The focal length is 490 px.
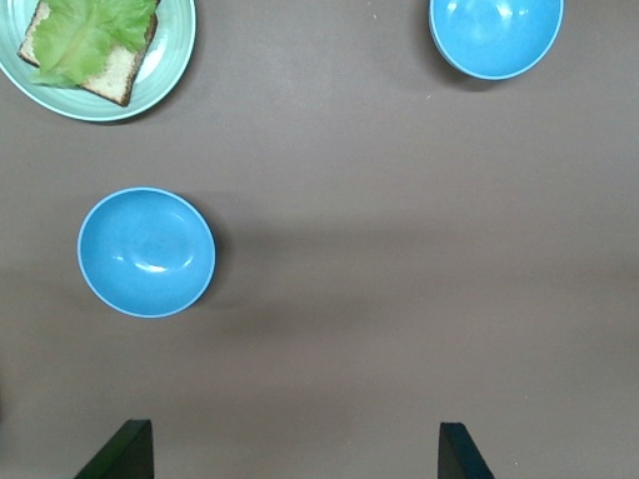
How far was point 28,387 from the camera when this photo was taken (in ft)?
1.850

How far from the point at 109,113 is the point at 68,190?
0.098 meters

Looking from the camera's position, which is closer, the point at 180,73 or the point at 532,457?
the point at 180,73

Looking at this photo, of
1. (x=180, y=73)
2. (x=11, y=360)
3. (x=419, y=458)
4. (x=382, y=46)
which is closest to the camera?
(x=180, y=73)

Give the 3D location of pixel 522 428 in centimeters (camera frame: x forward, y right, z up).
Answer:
(62.1, 26.6, -24.7)

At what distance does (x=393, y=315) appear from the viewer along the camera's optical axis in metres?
0.577

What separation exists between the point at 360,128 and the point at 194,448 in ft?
1.422

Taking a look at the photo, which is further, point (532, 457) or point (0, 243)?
point (532, 457)

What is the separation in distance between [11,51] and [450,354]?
576mm

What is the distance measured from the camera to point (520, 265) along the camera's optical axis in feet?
1.889

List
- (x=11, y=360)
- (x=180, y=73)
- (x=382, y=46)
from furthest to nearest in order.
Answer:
(x=11, y=360) → (x=382, y=46) → (x=180, y=73)

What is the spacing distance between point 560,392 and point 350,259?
332mm

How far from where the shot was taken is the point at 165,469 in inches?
23.51

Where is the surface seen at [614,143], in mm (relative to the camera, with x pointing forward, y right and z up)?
(554, 343, 112)

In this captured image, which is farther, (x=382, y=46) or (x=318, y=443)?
(x=318, y=443)

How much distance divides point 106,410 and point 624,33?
73.5 cm

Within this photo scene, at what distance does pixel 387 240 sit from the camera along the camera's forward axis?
558 mm

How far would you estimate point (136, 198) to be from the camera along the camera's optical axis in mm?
495

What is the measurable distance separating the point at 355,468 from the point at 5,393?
432 millimetres

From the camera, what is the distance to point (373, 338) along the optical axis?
0.581 m

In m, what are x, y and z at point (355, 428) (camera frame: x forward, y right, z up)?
(0.604, 0.046, -0.238)

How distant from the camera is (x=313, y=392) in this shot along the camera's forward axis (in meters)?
0.590

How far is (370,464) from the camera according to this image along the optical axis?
61.6cm
